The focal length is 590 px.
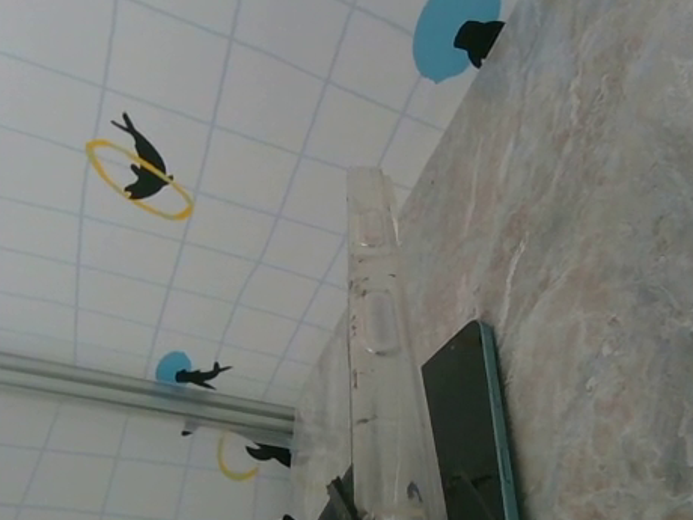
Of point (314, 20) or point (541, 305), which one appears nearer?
point (541, 305)

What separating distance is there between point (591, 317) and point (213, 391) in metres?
0.637

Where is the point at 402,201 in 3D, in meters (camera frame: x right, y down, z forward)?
(0.056, -0.057, 0.577)

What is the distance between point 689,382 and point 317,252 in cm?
46.4

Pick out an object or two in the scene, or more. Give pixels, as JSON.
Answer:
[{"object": "clear phone case", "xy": [380, 353]}]

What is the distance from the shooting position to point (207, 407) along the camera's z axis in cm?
79.2

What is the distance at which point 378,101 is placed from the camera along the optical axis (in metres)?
0.510

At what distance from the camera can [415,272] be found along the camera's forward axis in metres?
0.487

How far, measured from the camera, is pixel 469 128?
454 mm

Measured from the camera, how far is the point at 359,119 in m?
0.523

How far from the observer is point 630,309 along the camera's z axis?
0.232 m

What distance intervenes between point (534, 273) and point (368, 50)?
259 mm

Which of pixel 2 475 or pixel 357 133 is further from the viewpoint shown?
pixel 2 475

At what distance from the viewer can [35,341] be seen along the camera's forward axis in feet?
2.404

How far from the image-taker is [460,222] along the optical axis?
16.64 inches

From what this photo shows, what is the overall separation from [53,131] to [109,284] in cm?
18.9

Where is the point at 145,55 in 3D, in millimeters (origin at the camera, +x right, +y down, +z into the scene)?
(-160, -164, 488)

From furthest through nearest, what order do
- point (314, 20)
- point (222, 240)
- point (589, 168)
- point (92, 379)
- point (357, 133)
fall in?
point (92, 379) > point (222, 240) > point (357, 133) > point (314, 20) > point (589, 168)
